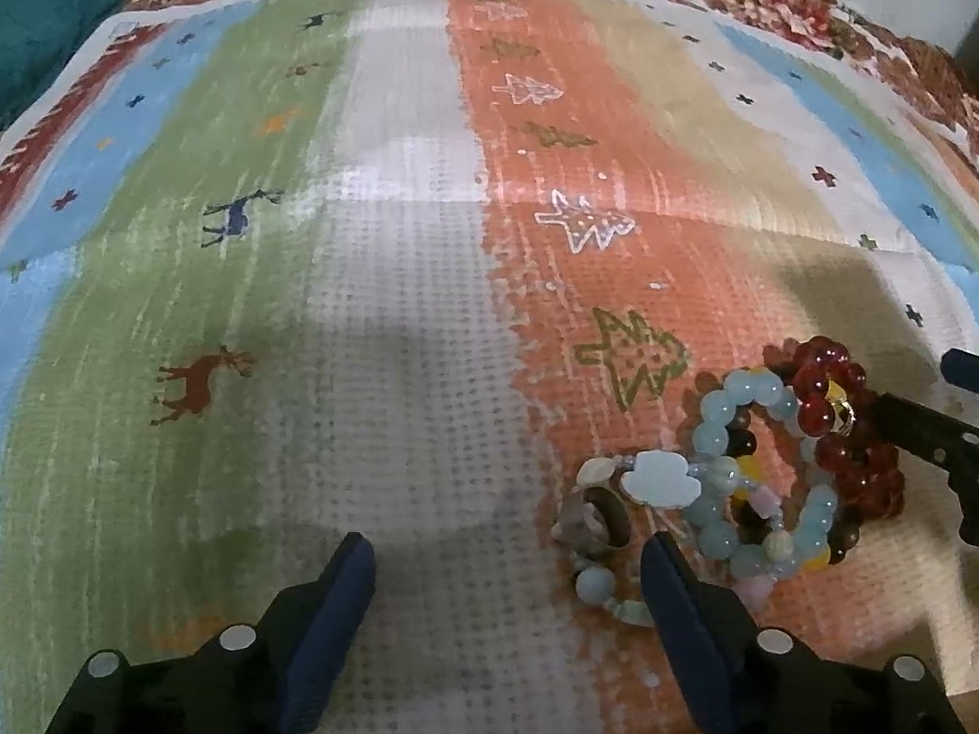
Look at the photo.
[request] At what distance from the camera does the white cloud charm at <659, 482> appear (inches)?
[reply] 5.3 inches
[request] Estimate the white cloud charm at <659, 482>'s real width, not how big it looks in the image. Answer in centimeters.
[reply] 1.6 centimeters
